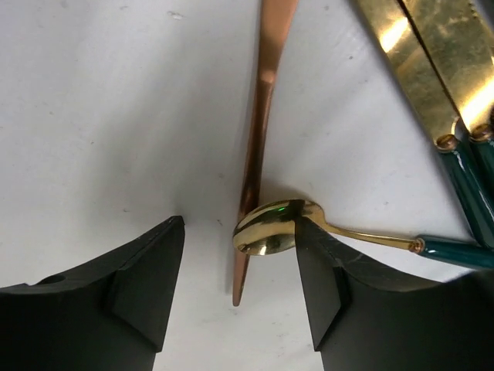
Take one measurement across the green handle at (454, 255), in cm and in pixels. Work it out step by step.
Physical span ≈ 1.2 cm
Edge pixels: (453, 264), (458, 242)
Apparent span = √((458 − 453)² + (264 − 242)²) = 23 px
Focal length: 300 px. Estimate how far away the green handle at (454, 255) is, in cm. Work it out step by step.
Distance = focal length × physical span / apparent span = 300 × 1.2 / 23 = 15.7 cm
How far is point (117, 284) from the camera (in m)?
0.076
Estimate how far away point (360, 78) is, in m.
0.109
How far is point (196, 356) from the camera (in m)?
0.250
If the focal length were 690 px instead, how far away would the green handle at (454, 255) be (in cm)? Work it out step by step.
Distance = focal length × physical span / apparent span = 690 × 1.2 / 23 = 36.0 cm
